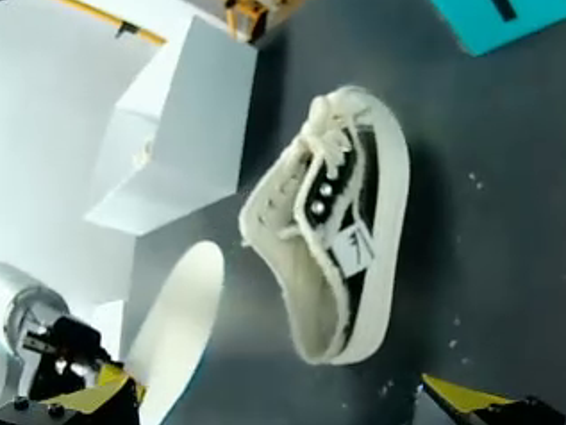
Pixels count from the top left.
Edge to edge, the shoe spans 0.141 m.
